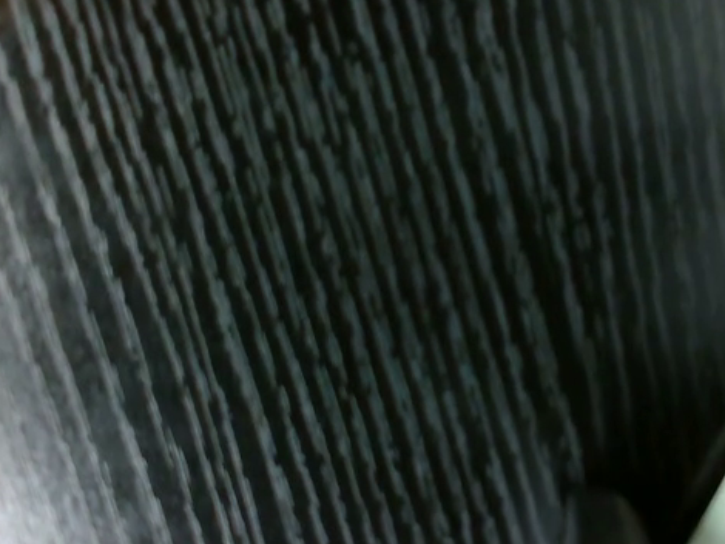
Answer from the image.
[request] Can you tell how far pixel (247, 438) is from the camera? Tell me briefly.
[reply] Pixel (247, 438) is at a depth of 0.12 m.
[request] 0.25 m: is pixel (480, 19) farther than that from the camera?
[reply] No
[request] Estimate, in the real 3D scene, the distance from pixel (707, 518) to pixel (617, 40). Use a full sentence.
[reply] In the real scene, pixel (707, 518) and pixel (617, 40) are separated by 0.06 m, point to point.
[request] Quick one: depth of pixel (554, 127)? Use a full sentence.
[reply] As far as I can tell, pixel (554, 127) is 0.11 m from the camera.
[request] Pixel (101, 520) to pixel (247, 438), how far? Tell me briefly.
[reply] Between pixel (101, 520) and pixel (247, 438), the distance is 0.02 m.
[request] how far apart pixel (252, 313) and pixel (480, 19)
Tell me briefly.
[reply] distance from pixel (252, 313) to pixel (480, 19) is roughly 0.05 m
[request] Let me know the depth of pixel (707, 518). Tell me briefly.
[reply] Pixel (707, 518) appears at a camera distance of 0.12 m.
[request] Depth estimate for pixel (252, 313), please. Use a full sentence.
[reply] Seen from the camera, pixel (252, 313) lies at a depth of 0.12 m.
